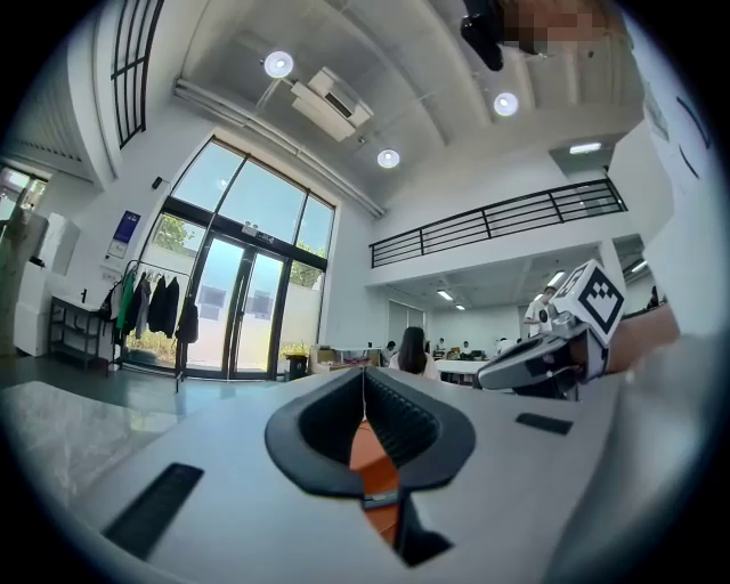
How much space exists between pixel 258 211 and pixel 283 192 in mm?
837

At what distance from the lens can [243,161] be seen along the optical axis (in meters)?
2.633

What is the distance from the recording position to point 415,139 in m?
3.644

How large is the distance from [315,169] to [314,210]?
0.994 metres

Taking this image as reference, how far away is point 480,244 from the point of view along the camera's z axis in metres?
2.922

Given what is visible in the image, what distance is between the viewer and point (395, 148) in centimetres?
394.8

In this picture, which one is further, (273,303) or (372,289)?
(372,289)

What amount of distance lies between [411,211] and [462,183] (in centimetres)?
147.6

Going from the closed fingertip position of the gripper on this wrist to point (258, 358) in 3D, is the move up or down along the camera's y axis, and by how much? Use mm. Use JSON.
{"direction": "down", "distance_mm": 1216}

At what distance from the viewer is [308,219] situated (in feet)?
12.650

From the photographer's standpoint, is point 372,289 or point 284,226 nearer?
point 284,226

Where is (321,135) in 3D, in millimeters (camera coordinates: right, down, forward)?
(-1090, -3979, 3521)

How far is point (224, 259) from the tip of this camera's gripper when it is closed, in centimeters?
335.1

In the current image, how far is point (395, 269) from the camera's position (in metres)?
4.149

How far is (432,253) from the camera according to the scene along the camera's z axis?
3.575 metres

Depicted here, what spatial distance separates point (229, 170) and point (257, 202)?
877mm

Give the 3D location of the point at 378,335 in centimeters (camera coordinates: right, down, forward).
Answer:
(41.9, 134.0, 470.0)

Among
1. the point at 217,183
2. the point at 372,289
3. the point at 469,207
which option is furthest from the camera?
the point at 372,289

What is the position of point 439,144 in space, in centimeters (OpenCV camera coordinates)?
(210.1, -396.0, 366.9)

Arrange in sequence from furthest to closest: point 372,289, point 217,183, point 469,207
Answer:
point 372,289, point 469,207, point 217,183

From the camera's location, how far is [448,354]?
6.874 metres

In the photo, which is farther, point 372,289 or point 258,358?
point 372,289

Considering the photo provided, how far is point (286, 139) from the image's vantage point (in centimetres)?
271.4

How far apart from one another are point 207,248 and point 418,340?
3.281m

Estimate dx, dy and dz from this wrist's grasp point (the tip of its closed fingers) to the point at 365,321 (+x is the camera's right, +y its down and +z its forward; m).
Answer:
(0.055, 0.806, 4.312)

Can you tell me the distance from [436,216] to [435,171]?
58.36 inches

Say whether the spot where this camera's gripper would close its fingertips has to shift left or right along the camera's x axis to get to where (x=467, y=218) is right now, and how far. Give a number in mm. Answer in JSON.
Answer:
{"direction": "right", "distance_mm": 2243}
